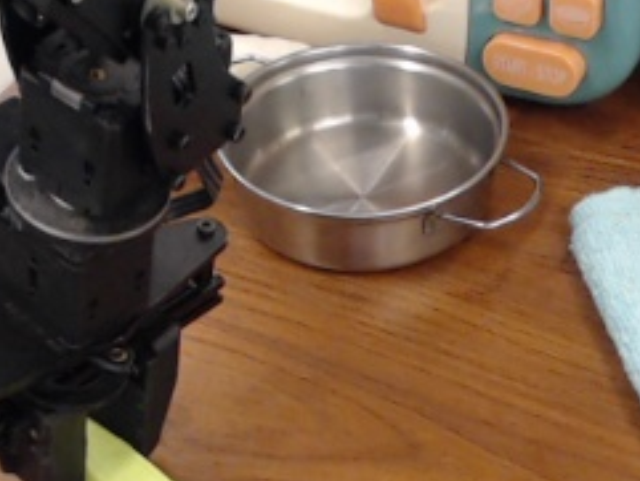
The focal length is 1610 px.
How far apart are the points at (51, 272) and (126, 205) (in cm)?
3.0
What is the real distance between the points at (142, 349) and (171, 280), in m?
0.02
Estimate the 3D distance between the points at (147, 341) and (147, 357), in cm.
0.5
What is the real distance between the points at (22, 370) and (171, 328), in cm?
5.3
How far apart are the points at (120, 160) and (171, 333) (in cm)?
8.4
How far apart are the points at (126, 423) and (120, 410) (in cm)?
0.5
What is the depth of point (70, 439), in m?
0.43
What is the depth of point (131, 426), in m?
0.47
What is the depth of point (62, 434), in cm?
43.0
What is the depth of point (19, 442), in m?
0.43
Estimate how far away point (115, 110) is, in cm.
36.0
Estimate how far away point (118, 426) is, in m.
0.48
